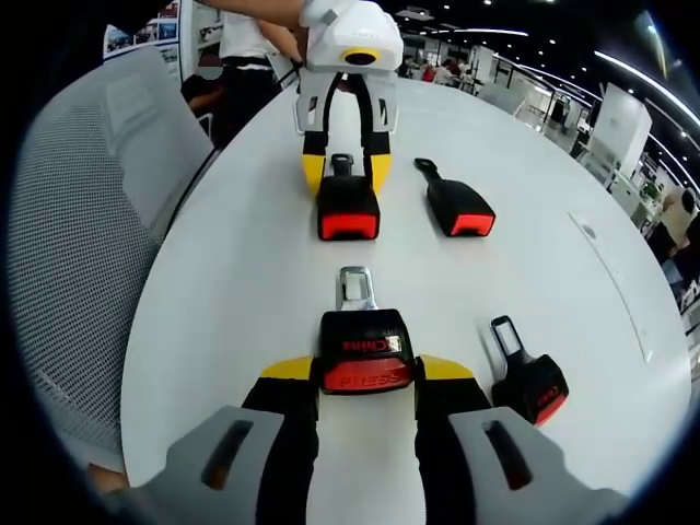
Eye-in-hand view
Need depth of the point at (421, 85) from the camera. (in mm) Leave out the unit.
945
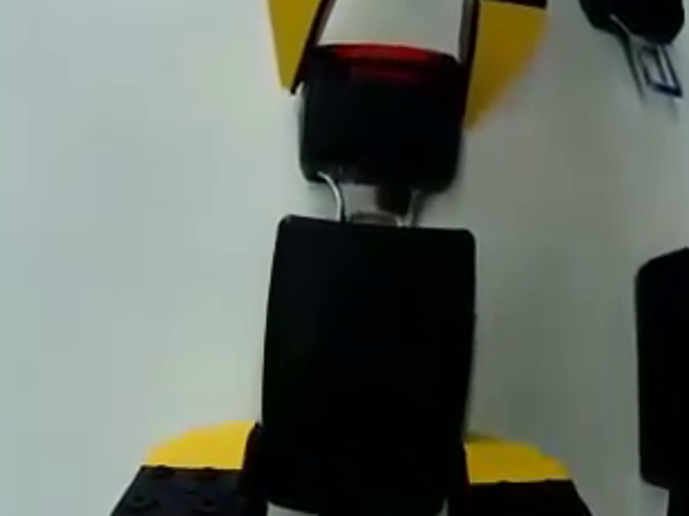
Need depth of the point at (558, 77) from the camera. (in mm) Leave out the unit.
168
